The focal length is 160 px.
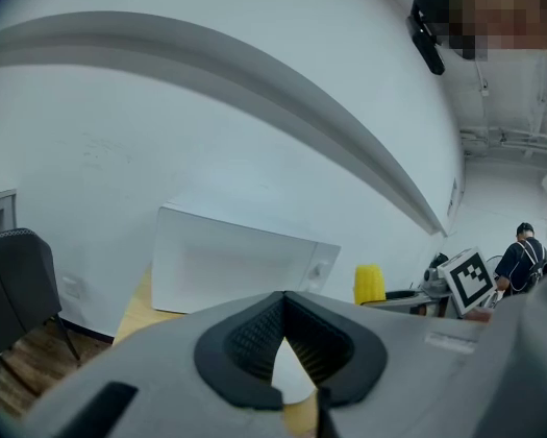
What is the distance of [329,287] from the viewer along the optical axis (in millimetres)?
999

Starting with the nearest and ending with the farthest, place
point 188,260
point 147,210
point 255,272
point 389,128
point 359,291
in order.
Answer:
point 359,291 < point 188,260 < point 255,272 < point 147,210 < point 389,128

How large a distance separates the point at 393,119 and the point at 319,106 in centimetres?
48.2

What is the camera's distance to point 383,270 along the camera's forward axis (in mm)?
1280

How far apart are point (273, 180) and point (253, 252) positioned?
1.348 feet

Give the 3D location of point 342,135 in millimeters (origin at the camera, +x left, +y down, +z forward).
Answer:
(-367, -452, 740)

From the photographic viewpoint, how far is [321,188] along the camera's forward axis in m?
0.77

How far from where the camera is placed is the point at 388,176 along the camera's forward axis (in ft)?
3.19

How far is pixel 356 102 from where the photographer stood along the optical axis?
1.794 ft

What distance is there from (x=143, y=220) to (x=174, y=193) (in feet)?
0.55

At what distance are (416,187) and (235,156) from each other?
1.26 m

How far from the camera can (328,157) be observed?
745mm

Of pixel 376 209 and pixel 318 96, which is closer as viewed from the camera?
pixel 318 96

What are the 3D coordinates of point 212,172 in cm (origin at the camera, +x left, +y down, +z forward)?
(23.5, -17.6, 56.5)

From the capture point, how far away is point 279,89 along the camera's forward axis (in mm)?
558

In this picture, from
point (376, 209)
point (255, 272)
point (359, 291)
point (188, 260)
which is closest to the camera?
point (359, 291)

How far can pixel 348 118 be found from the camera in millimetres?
586

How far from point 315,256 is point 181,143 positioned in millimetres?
590

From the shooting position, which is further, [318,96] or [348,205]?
[348,205]

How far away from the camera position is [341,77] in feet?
1.61

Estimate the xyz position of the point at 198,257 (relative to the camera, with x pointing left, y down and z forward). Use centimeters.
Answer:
(14.9, 7.6, 29.2)

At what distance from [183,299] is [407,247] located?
202.9cm

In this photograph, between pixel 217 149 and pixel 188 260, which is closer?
pixel 188 260
